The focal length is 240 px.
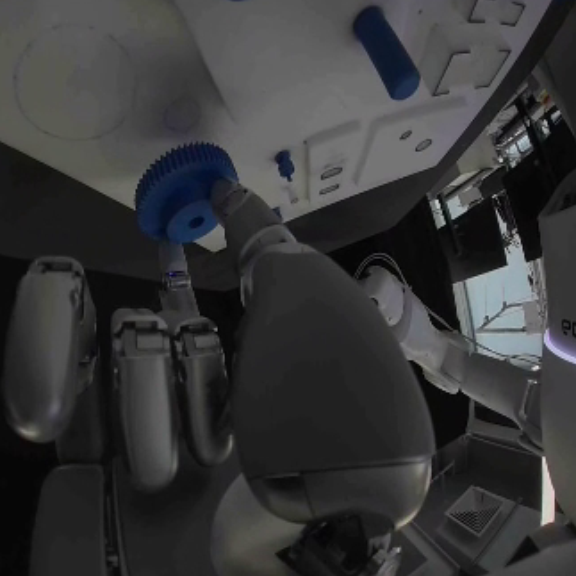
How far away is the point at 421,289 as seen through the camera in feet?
4.56

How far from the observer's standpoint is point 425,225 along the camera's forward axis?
1.45 meters

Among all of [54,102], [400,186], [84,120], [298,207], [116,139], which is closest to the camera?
[54,102]

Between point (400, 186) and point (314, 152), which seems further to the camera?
point (400, 186)

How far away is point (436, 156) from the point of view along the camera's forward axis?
298 mm

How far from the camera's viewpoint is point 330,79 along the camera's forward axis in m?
0.12

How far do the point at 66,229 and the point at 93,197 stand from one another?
5.5cm

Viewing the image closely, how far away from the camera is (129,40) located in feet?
0.22

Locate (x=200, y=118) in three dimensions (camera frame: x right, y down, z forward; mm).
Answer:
(-51, -86, 129)

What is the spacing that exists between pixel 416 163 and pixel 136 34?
339 millimetres

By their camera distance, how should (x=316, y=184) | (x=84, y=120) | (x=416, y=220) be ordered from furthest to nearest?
(x=416, y=220)
(x=316, y=184)
(x=84, y=120)

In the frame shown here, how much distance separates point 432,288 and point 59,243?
1670 millimetres

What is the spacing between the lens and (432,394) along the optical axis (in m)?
1.21

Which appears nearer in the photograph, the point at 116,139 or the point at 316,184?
the point at 116,139

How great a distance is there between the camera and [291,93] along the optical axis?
5.44 inches

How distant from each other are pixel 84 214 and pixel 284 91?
18.1cm

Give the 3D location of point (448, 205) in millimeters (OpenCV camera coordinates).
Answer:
(1117, -432, 1450)

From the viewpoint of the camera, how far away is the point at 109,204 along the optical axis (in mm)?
159

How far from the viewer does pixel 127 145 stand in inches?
4.61

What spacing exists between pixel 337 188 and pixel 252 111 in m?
0.18

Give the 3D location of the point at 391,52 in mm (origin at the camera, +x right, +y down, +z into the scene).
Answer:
(50, -80, 83)

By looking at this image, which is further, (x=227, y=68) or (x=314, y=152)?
(x=314, y=152)

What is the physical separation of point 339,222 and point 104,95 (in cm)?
44.0
